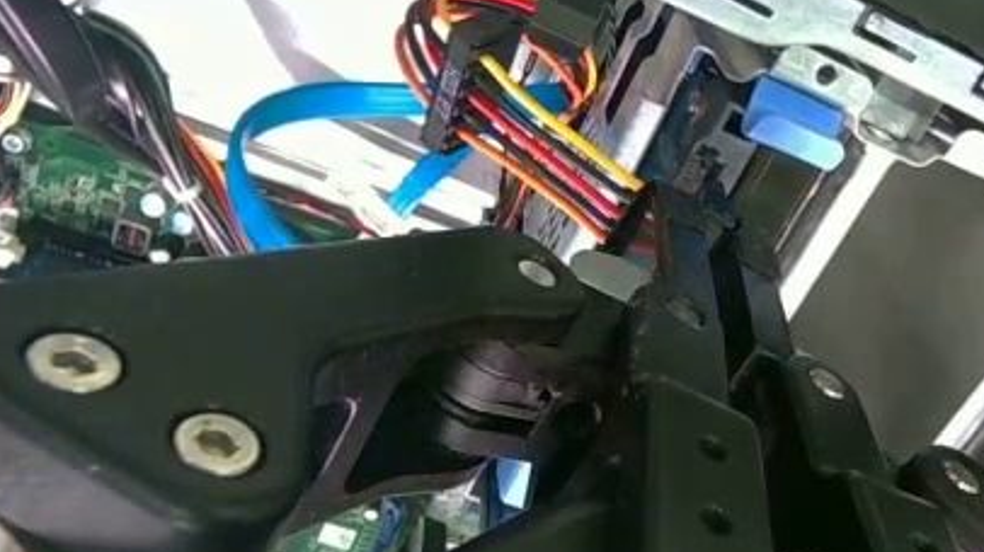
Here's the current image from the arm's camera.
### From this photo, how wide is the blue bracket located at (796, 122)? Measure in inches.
I'd estimate 0.4 in.

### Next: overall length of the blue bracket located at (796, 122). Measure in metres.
About 0.017 m, I think.

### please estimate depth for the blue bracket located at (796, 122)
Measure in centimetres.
Depth: 15.5 cm.

